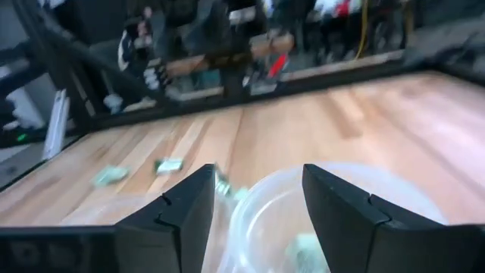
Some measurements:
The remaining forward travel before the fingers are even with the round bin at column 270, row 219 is 38 mm.
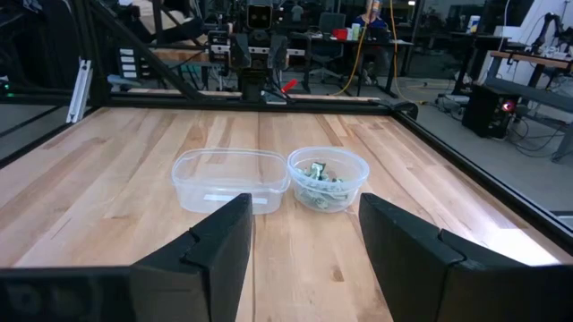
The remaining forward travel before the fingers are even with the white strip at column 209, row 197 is 223 mm.
